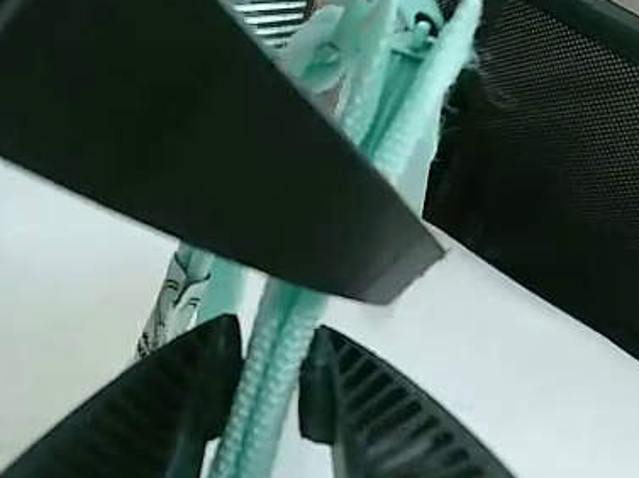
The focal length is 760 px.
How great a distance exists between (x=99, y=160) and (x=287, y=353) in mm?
55

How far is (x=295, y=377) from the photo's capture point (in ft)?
0.414

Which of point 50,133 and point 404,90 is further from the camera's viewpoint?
point 404,90

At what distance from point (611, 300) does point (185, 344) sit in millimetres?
571

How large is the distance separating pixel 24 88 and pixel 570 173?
1.889ft

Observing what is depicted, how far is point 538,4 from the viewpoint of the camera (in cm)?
54.9

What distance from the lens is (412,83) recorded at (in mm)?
135

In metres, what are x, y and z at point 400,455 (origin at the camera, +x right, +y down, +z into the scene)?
(0.010, 0.028, 0.100)

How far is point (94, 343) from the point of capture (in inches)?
13.89

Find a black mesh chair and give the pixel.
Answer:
[624, 207]

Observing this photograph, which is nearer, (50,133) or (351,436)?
(50,133)

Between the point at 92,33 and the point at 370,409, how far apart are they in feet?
0.214

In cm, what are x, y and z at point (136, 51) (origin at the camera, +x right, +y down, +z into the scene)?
(-1.8, -1.9, 7.6)

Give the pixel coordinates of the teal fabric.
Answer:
(395, 72)

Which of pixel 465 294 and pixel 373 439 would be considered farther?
pixel 465 294

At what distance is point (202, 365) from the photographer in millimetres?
120

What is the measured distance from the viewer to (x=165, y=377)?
0.378 ft

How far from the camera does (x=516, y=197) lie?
2.126 feet

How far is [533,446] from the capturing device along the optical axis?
40.7cm
